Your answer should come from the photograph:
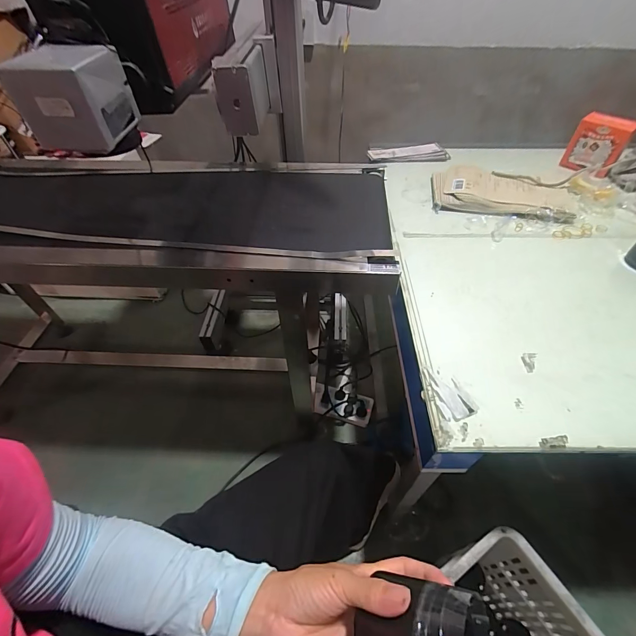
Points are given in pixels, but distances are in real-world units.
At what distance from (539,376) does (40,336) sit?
1.54 metres

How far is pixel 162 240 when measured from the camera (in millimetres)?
584

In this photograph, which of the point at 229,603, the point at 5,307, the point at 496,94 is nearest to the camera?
the point at 229,603

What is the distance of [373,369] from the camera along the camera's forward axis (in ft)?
3.74

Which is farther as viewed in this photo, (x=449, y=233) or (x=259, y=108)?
(x=259, y=108)

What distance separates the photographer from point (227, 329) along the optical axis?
124.4 centimetres

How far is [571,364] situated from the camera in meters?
0.52

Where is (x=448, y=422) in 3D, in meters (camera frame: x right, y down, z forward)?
(0.183, 0.148, 0.462)

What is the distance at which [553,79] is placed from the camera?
1.14 metres

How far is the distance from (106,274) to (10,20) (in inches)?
40.29

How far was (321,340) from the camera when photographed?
126.5 centimetres

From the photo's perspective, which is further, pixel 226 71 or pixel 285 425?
pixel 285 425

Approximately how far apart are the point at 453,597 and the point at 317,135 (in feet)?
4.82

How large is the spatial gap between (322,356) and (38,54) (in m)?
0.94

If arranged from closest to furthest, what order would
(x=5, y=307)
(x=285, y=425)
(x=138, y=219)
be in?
(x=138, y=219), (x=285, y=425), (x=5, y=307)

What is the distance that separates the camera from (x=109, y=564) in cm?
28.4

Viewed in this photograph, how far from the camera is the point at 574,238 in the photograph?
2.351 ft

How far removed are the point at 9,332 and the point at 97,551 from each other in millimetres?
1316

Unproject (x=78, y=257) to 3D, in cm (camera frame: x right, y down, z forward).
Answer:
(-40.8, -10.2, 57.1)

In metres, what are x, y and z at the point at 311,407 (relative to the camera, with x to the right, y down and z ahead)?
(-0.022, 0.295, 1.083)

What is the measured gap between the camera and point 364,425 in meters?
1.05

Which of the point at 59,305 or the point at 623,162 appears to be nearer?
the point at 623,162

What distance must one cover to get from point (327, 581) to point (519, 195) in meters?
0.88
